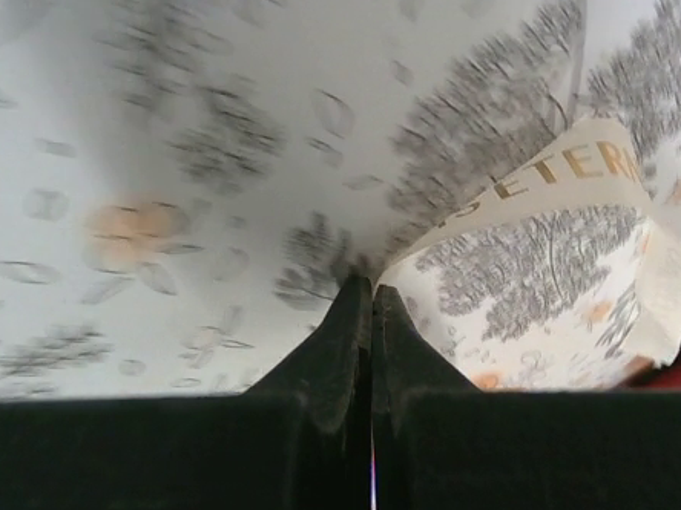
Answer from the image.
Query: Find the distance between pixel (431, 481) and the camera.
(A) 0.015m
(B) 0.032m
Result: (B) 0.032m
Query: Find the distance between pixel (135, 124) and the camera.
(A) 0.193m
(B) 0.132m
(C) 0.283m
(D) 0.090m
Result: (D) 0.090m
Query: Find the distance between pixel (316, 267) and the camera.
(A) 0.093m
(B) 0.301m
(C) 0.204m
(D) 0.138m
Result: (D) 0.138m
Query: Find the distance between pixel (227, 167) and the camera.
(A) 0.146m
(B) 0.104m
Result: (B) 0.104m
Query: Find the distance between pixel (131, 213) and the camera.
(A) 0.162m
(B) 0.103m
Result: (B) 0.103m
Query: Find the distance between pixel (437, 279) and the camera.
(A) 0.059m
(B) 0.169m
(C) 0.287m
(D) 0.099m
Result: (B) 0.169m
